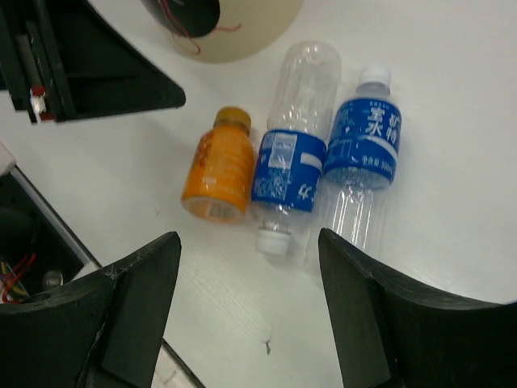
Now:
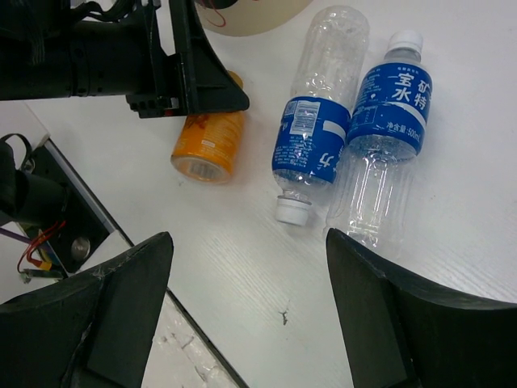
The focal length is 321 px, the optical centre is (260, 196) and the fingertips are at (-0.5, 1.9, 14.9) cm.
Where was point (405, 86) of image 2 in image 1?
[377, 121]
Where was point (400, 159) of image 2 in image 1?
[374, 189]
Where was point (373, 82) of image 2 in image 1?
[347, 116]
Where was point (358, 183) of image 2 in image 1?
[336, 214]
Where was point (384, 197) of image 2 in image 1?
[361, 225]
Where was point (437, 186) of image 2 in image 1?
[410, 212]
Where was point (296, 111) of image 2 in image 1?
[274, 144]
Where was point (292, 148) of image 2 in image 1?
[271, 180]
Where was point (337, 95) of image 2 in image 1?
[313, 128]
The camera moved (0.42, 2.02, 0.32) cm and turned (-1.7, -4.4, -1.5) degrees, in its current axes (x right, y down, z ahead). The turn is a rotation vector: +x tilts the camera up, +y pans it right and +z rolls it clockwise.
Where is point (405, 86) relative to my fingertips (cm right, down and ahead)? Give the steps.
Same point in image 1: (377, 121)
Lens distortion: small
Without the rotation = (377, 121) rotated by (1.7, 4.4, 1.5) degrees = (409, 112)
Disparity in y = 112 - 86 = 26 px
Pixels from centre = 112 - 196 = -84 px
Depth = (focal length · move down - pixels from centre · move ahead) / disparity = (321 · 2.02 - (-84) · 0.32) / 26 = (648.42 - (-26.88)) / 26 = 675.3 / 26 = 26.0 cm
Right of the camera ≈ 12.0 cm
Down from the camera ≈ -9.0 cm
From the fingertips = (right, down, depth) - fingertips = (12.0, -9.0, 26.0) - (-0.5, 1.9, 14.9) = (12.5, -10.9, 11.1) cm
Between the fingers? no
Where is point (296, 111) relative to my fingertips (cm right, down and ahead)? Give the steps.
Same point in image 1: (274, 144)
Lens distortion: small
Without the rotation = (274, 144) rotated by (1.7, 4.4, 1.5) degrees = (300, 135)
Disparity in y = 135 - 111 = 24 px
Pixels from centre = 135 - 196 = -61 px
Depth = (focal length · move down - pixels from centre · move ahead) / disparity = (321 · 2.02 - (-61) · 0.32) / 24 = (648.42 - (-19.52)) / 24 = 667.94 / 24 = 27.8 cm
Right of the camera = (x - centre x) · depth / focal length = (296 - 260) · 27.8 / 321 = 3.1 cm
Down from the camera = (y - centre y) · depth / focal length = (111 - 196) · 27.8 / 321 = -7.4 cm
From the fingertips = (right, down, depth) - fingertips = (3.1, -7.4, 27.8) - (-0.5, 1.9, 14.9) = (3.6, -9.3, 12.9) cm
Between the fingers? no
